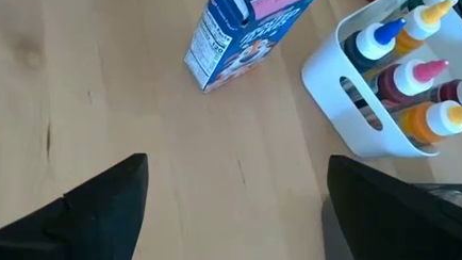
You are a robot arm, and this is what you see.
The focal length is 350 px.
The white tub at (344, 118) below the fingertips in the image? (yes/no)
No.
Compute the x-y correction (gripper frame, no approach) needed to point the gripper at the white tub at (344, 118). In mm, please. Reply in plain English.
To line the gripper up with the white tub at (344, 118) in its own frame, it should move 122 mm to the right and 71 mm down.
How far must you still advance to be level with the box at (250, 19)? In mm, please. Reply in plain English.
To be level with the box at (250, 19), the gripper must still advance 139 mm.
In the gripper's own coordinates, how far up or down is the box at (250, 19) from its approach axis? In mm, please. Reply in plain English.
The up/down move of the end effector in its own frame that lines it up with the box at (250, 19) is 32 mm up.
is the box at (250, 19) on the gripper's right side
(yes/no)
yes
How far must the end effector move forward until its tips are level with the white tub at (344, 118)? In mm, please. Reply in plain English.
The approach-axis offset between the TCP and the white tub at (344, 118) is 220 mm.
